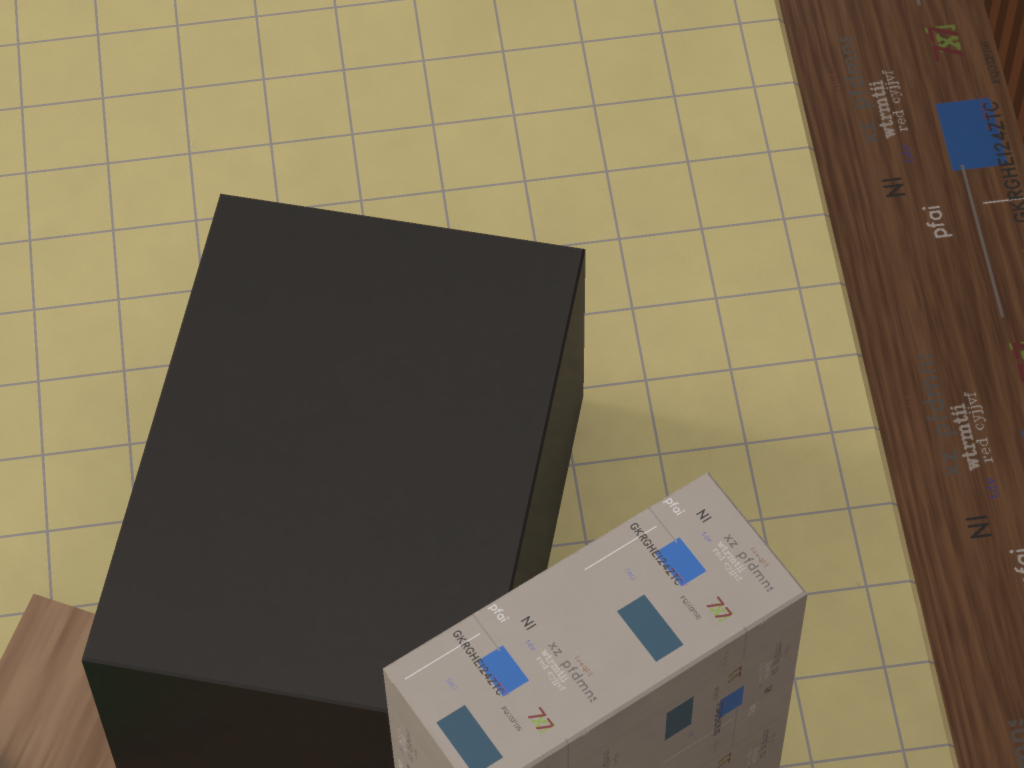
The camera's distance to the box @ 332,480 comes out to 81.8 centimeters.
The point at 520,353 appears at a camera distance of 83.9 centimeters.
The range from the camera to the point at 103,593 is 80.0 centimeters.
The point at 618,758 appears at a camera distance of 69.3 centimeters.
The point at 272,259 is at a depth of 85.7 centimeters.
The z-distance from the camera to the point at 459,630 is 68.1 centimeters.
